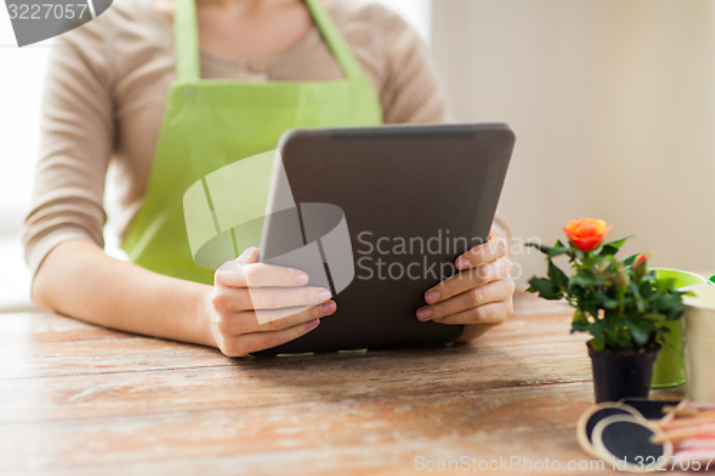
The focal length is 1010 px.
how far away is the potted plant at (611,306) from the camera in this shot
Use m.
0.818 m.
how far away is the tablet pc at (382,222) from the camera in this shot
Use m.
0.928 m.
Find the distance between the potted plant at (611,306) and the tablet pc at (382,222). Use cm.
22.5 cm.
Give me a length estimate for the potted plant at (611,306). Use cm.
15.9 cm.
